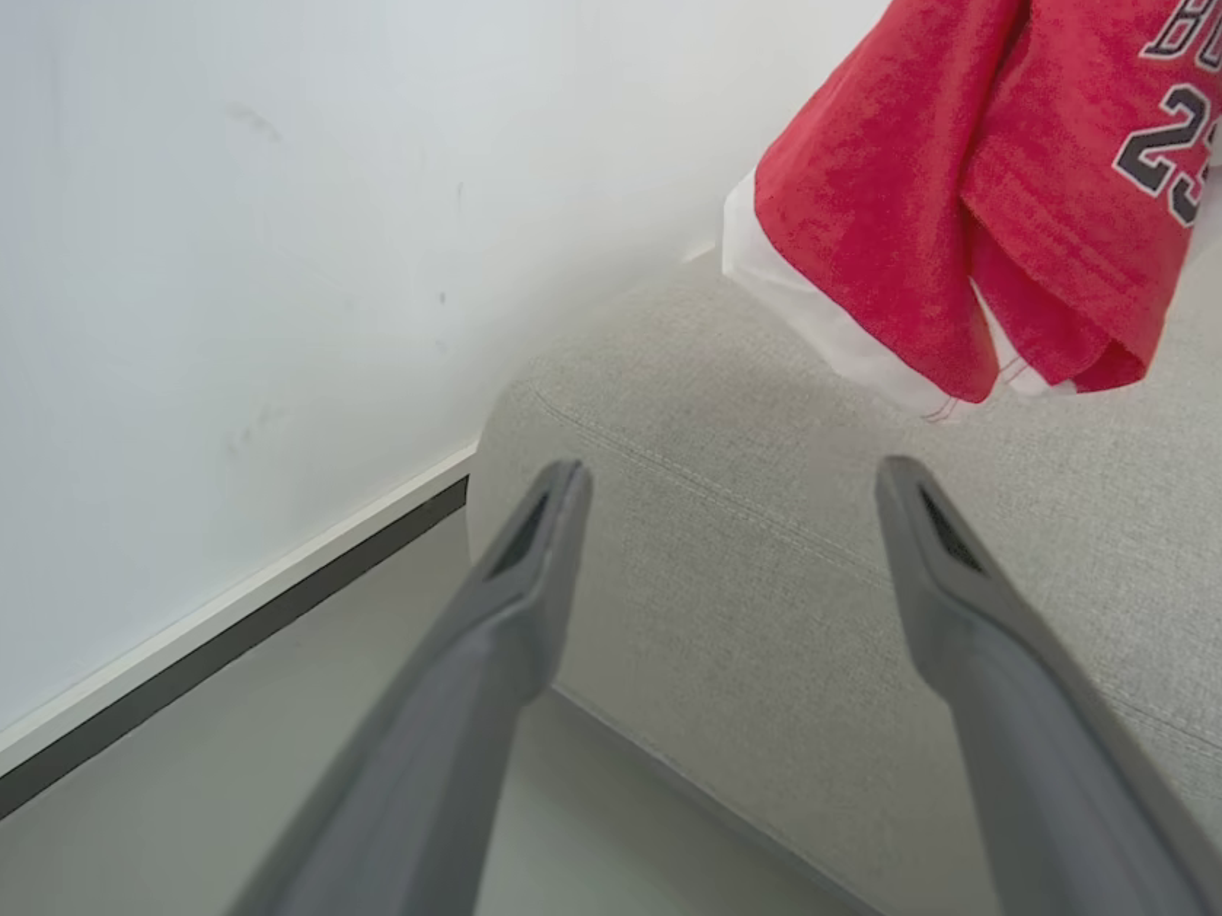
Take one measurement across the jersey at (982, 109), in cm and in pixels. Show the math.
Actual span ~ 12.3 cm
Endpoints: (874, 26), (1183, 264)
Span in the image = sqrt((1183 - 874)**2 + (264 - 26)**2) = 390 px
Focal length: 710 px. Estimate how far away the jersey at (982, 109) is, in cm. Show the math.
Distance from the camera = focal length * actual span / span in the image = 710 * 12.3 / 390 = 22.4 cm
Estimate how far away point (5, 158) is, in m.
0.366
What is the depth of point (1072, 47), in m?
0.208
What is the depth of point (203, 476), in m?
0.533
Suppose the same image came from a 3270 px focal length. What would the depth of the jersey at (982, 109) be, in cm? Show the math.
Distance from the camera = focal length * actual span / span in the image = 3270 * 12.3 / 390 = 103.1 cm
